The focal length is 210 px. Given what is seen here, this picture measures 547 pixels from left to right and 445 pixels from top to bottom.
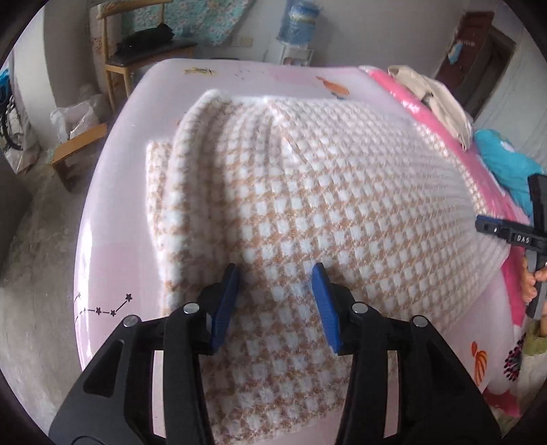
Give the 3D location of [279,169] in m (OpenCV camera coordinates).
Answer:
(0.003, -0.037, 0.154)

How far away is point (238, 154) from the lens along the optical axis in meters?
0.16

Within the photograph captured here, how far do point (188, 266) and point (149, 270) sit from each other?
0.06 metres

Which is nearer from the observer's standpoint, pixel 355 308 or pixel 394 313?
pixel 355 308

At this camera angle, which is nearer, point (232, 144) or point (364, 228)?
point (364, 228)

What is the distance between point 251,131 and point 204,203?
3.22 inches

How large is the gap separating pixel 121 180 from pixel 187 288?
14.7cm

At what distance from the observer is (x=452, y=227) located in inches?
6.07

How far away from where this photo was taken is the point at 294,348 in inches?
4.05

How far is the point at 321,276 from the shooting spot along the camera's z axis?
0.11 meters

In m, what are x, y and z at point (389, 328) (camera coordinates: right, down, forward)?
(0.047, 0.045, 0.068)

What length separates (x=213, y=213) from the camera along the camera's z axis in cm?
13.4

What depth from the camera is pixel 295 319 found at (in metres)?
0.11

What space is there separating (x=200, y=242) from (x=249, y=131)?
0.11m

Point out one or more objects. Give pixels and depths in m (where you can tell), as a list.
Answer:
- fluffy orange-and-white checked garment (307,191): 0.146 m
- water dispenser (297,30)
- small stool (80,142)
- pale pink bed sheet (113,246): 0.134 m
- wooden chair (136,58)

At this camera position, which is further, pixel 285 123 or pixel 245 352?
pixel 285 123

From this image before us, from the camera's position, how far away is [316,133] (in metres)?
0.18

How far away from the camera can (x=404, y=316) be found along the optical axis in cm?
11.6
